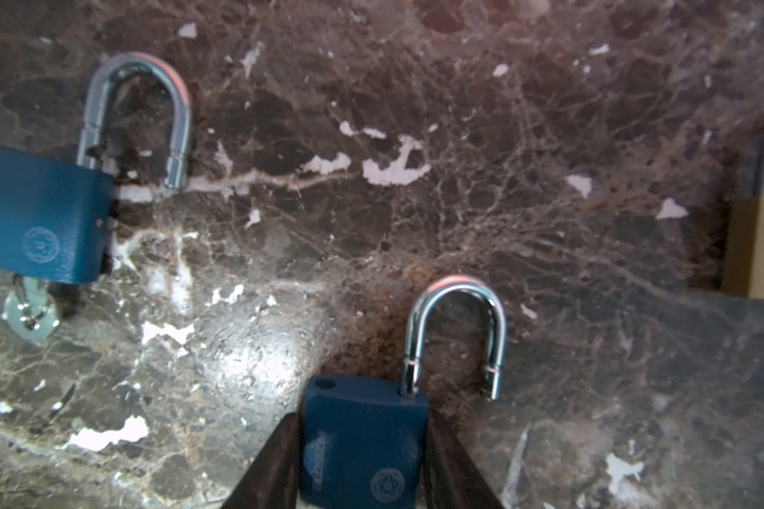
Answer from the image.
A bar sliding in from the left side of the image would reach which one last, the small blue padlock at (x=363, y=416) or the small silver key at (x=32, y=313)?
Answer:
the small blue padlock
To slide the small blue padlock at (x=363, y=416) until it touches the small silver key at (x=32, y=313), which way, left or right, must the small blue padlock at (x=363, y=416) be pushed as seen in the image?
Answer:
left
